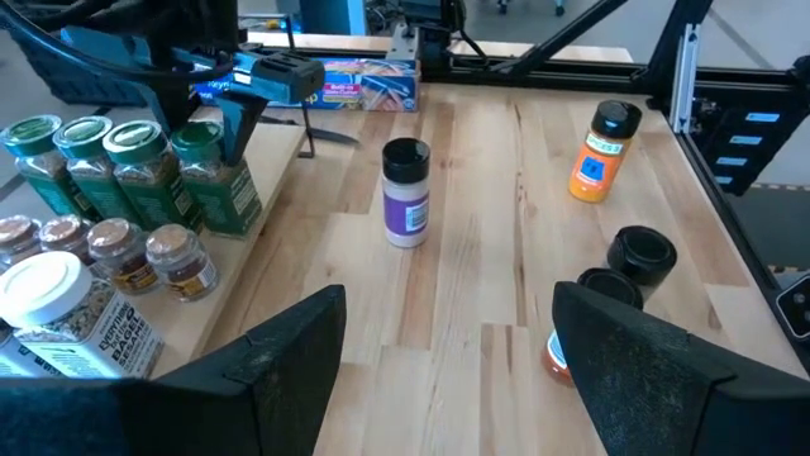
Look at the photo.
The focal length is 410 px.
**Could you estimate how far the green-labelled spice jar at (220, 185) is from the fingertips of the gripper? Answer in meters. Round it. Digits only.**
0.30

**What is the separation between the fingertips and the purple label at (406, 213)? Answer in meters. Round it. Digits only.**
0.30

**tool tip to the purple-labelled jar at (406, 152), distance please
Answer in meters. Round it. Digits only.**
0.29

